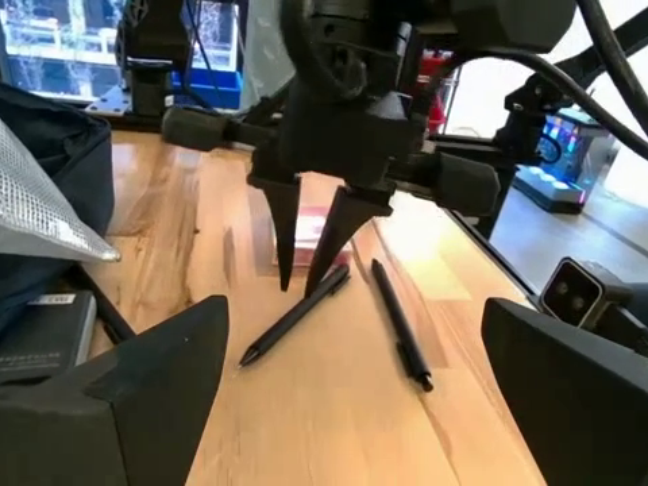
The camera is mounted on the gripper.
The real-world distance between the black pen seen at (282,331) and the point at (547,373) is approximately 22.2 cm.
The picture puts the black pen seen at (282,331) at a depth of 28.8 cm.
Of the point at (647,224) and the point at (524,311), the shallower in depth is the point at (524,311).
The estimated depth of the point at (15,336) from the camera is 22.5 cm.
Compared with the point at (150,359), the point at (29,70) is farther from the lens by 272.9 cm.
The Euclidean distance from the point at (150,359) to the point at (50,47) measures 346.5 cm.
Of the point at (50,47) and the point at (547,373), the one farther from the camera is the point at (50,47).
